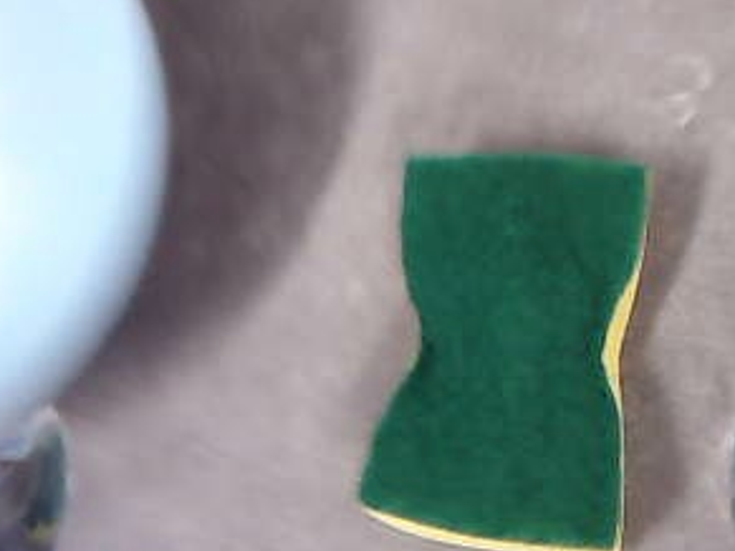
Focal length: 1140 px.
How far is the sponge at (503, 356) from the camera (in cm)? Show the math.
True span ≈ 10.1 cm
Endpoints: (487, 546), (520, 156)
Span in pixels = √((520 - 487)² + (546 - 156)²) = 391 px
Distance = focal length · true span / span in pixels = 1140 · 10.1 / 391 = 29.4 cm
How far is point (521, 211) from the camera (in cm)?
29.7
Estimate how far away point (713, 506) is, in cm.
29.8
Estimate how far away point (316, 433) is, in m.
0.34
